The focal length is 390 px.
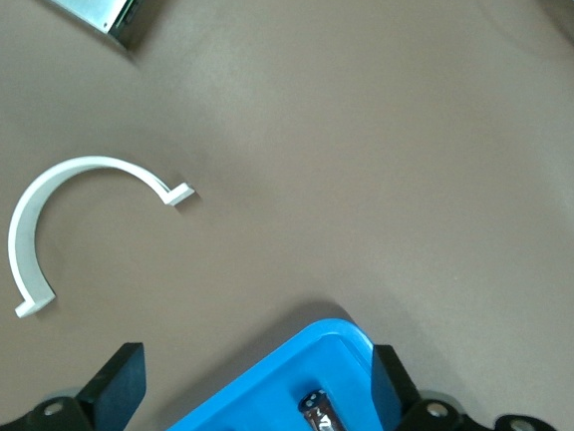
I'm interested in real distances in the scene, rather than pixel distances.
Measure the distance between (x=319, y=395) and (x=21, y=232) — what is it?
0.314m

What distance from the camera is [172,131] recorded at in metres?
0.363

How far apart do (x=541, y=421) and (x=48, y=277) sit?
40.5 centimetres

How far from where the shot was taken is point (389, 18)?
35.4 centimetres

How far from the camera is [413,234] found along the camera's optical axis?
360mm

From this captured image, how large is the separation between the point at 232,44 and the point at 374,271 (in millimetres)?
250

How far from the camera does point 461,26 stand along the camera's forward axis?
352 millimetres

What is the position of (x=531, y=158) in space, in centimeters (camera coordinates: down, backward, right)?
(-5.3, -35.5, 22.4)

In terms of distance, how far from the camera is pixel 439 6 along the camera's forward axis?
352 mm

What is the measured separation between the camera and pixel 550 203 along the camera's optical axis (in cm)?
35.6

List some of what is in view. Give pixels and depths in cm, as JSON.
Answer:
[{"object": "capacitor", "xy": [327, 428], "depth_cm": 34.8}]

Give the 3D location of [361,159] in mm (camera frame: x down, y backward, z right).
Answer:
(-52, -359, 68)

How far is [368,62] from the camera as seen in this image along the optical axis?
0.356 m

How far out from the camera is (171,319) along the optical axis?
0.370m

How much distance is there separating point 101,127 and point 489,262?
38.8 cm
